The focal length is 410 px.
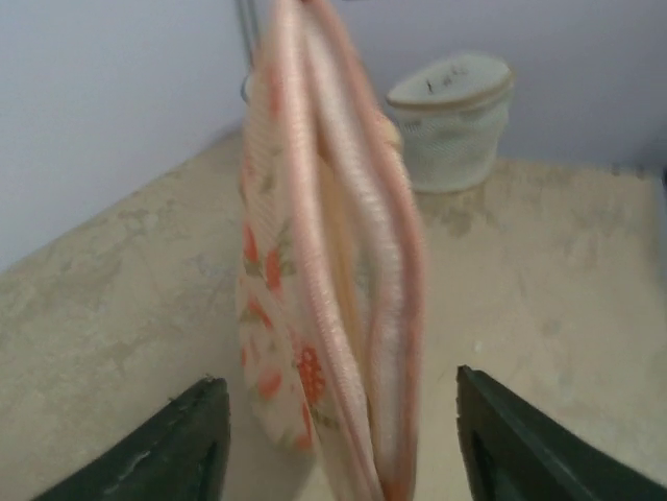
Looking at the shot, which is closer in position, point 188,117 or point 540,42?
point 540,42

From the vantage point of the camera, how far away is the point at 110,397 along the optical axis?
0.35m

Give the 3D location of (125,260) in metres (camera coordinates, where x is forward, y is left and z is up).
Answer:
(0.504, 0.260, -0.011)

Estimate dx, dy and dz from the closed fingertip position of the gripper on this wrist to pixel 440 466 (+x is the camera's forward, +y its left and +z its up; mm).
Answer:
(182, -71, -113)

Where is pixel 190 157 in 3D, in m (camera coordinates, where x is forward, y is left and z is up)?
(0.739, 0.264, 0.172)

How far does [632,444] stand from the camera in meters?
0.28

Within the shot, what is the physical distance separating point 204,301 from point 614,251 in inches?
17.36

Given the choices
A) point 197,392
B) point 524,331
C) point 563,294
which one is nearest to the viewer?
point 197,392

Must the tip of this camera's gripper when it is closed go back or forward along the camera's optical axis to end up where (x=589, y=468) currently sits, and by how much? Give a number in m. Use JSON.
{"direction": "back", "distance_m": 0.043}

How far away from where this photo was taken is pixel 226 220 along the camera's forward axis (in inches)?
21.83

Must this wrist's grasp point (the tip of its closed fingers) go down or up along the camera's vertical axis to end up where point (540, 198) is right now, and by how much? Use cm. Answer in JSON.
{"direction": "up", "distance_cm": 10.2}

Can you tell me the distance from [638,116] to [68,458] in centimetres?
77.7

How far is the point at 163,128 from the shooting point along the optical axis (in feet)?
2.21

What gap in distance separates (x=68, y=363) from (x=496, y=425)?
1.394 ft

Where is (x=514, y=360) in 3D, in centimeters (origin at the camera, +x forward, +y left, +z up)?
(33.8, -15.0, -9.1)

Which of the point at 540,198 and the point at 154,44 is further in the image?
the point at 154,44

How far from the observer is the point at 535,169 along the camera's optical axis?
0.59m

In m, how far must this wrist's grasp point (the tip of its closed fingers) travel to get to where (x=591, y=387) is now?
0.30

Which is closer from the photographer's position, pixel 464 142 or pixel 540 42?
pixel 464 142

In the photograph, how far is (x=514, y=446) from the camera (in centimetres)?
6.4

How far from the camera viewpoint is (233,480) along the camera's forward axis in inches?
11.14

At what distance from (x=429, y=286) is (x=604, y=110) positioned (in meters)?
0.42

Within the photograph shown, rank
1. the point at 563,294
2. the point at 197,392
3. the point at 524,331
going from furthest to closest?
1. the point at 563,294
2. the point at 524,331
3. the point at 197,392

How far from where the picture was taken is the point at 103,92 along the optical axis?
572 mm

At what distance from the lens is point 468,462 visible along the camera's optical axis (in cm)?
8.7

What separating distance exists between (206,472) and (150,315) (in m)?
0.38

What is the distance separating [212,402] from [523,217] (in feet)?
1.61
